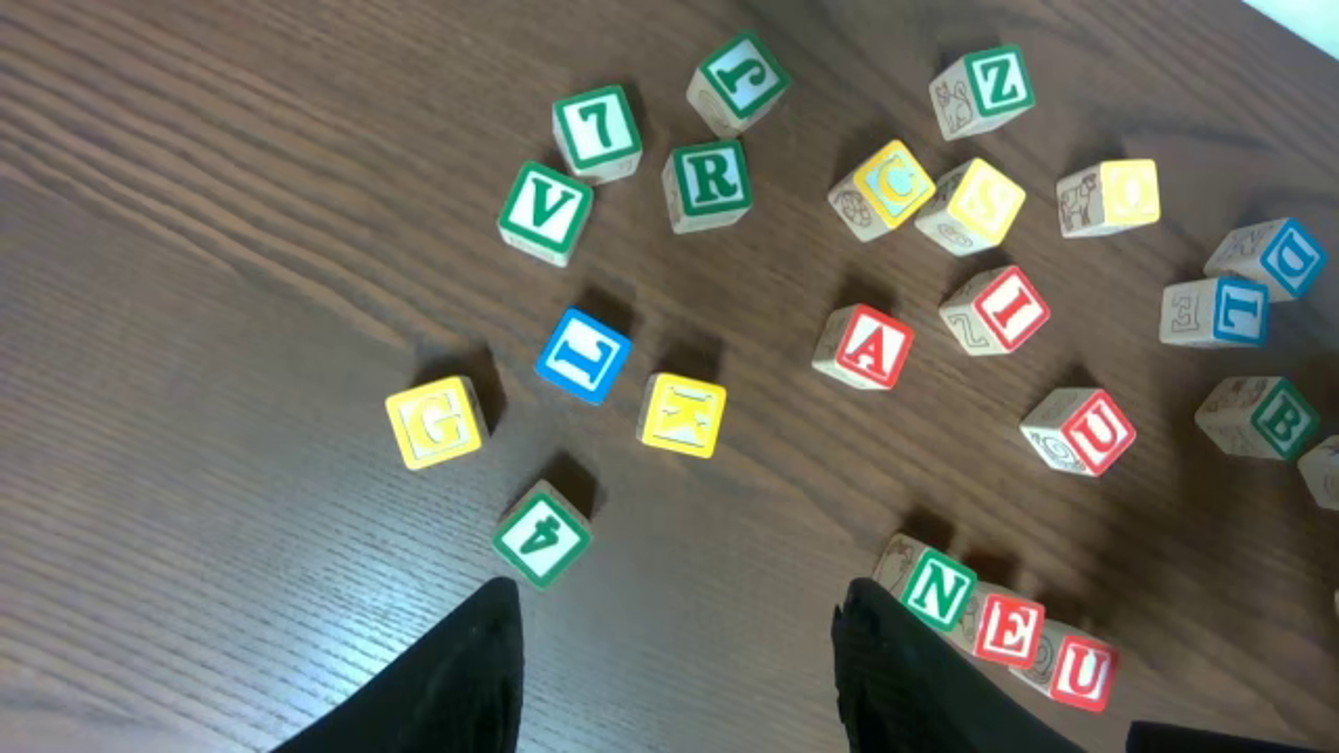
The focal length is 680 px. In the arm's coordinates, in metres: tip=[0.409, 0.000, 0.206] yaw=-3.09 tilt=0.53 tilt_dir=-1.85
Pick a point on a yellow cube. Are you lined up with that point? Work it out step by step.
Yellow cube: at (434, 411)
Going straight down, the gripper lands at: (584, 470)
Error right in the picture ~ -0.061 m
Error up in the picture ~ 0.026 m
Picture right, in the arm's axes = (cos(yaw), sin(yaw)) = (cos(-3.09), sin(-3.09)) = (-0.999, -0.052)
Picture up, in the arm's axes = (-sin(yaw), cos(yaw)) = (0.052, -0.999)
Move = error right * picture right + error up * picture up = -0.061 * (-0.999, -0.052) + 0.026 * (0.052, -0.999) = (0.062, -0.023) m
Target = tip + move = (0.409, 0.000) + (0.062, -0.023) = (0.471, -0.023) m
Length of the move = sqrt(0.062**2 + (-0.023)**2) = 0.066 m
Lined up (within 0.02 m)? 0.066 >= 0.02, so no
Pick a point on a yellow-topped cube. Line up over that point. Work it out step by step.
Yellow-topped cube: at (965, 220)
Going straight down, the gripper lands at: (584, 470)
Error right in the picture ~ 0.164 m
Error up in the picture ~ 0.112 m
Picture right, in the arm's axes = (cos(yaw), sin(yaw)) = (cos(-3.09), sin(-3.09)) = (-0.999, -0.052)
Picture up, in the arm's axes = (-sin(yaw), cos(yaw)) = (0.052, -0.999)
Move = error right * picture right + error up * picture up = 0.164 * (-0.999, -0.052) + 0.112 * (0.052, -0.999) = (-0.158, -0.120) m
Target = tip + move = (0.409, 0.000) + (-0.158, -0.120) = (0.251, -0.120) m
Length of the move = sqrt((-0.158)**2 + (-0.120)**2) = 0.198 m
Lined up before moving (within 0.02 m)? 0.198 >= 0.02, so no
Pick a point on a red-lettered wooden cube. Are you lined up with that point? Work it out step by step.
Red-lettered wooden cube: at (863, 348)
Going straight down, the gripper lands at: (584, 470)
Error right in the picture ~ 0.116 m
Error up in the picture ~ 0.054 m
Picture right, in the arm's axes = (cos(yaw), sin(yaw)) = (cos(-3.09), sin(-3.09)) = (-0.999, -0.052)
Picture up, in the arm's axes = (-sin(yaw), cos(yaw)) = (0.052, -0.999)
Move = error right * picture right + error up * picture up = 0.116 * (-0.999, -0.052) + 0.054 * (0.052, -0.999) = (-0.113, -0.060) m
Target = tip + move = (0.409, 0.000) + (-0.113, -0.060) = (0.296, -0.060) m
Length of the move = sqrt((-0.113)**2 + (-0.060)**2) = 0.128 m
Lined up (within 0.02 m)? 0.128 >= 0.02, so no
